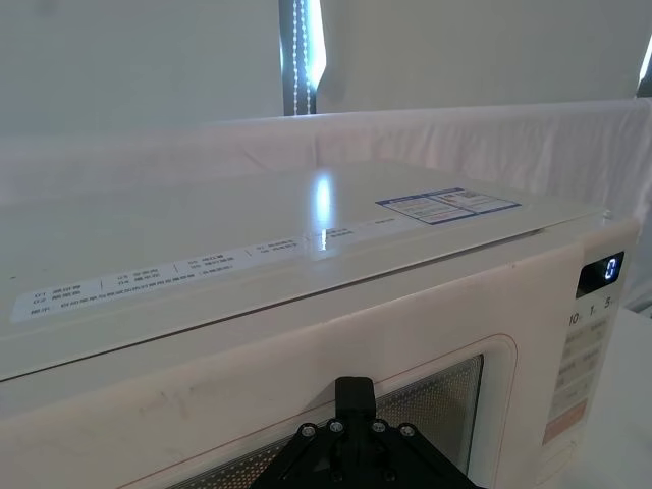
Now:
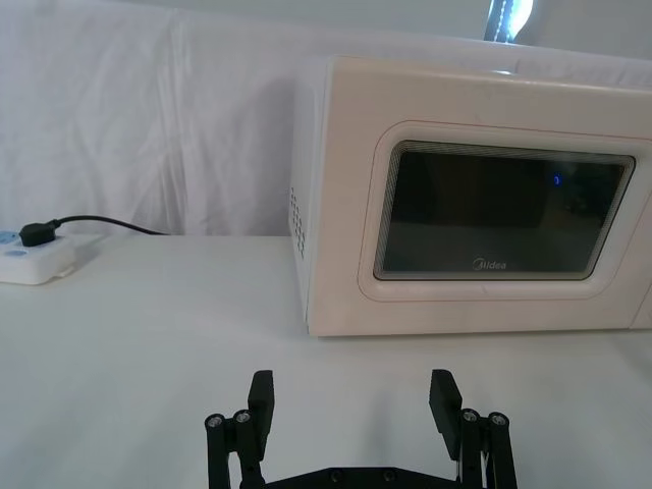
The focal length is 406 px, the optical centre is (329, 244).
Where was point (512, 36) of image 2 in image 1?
[314, 89]
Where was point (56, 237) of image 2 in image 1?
out of view
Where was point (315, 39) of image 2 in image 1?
[2, 168]
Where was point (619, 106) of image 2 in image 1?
[442, 312]
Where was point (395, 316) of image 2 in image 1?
out of view
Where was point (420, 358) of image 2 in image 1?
out of view
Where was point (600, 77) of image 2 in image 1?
[412, 137]
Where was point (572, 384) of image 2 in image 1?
out of view
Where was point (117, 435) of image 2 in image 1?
out of view
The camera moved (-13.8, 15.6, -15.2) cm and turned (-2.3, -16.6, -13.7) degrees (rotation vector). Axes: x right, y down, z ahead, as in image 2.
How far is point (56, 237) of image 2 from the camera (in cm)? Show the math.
In image 1: out of view, so can't triangulate
Depth ≈ 47.4 cm
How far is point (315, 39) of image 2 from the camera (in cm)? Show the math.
In image 1: (2, 168)
Lens distortion: small
Corrected for the turn = (2, 168) rotated by (2.3, 16.6, 13.7) degrees = (183, 112)
Shift in x = 183 - 315 = -132 px
Pixels from centre = 183 - 329 = -146 px
Depth = (focal length · move right - pixels from centre · move ahead) / shift = (406 · (-13.8) - (-146) · (-15.2)) / (-132) = (-5602.8 - 2219.2) / (-132) = -7822 / (-132) = 59.3 cm
